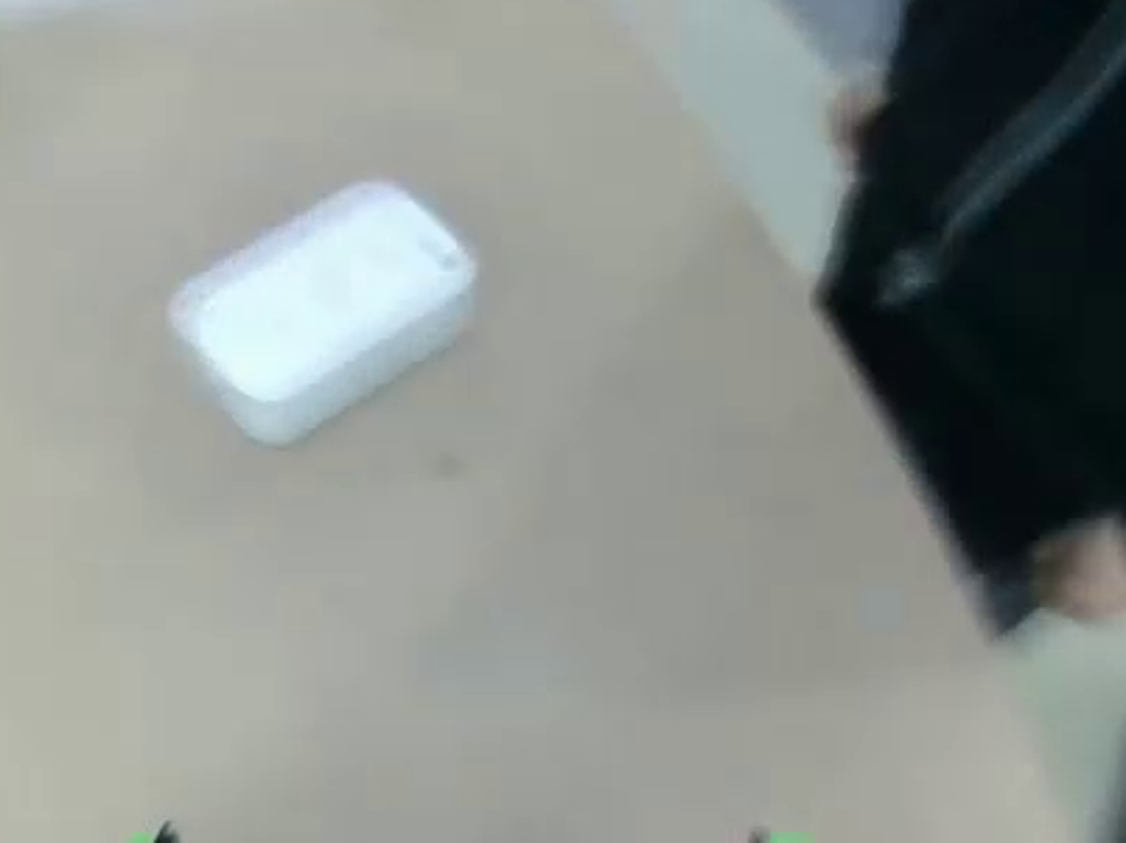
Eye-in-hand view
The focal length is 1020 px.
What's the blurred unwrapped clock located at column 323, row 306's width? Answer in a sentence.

The width of the blurred unwrapped clock located at column 323, row 306 is 3.7 in.

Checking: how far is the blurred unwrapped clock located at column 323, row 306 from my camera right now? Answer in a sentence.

The distance from the camera to the blurred unwrapped clock located at column 323, row 306 is 18.4 in.

